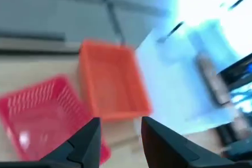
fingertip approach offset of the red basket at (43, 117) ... 19 cm
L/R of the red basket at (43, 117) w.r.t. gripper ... left
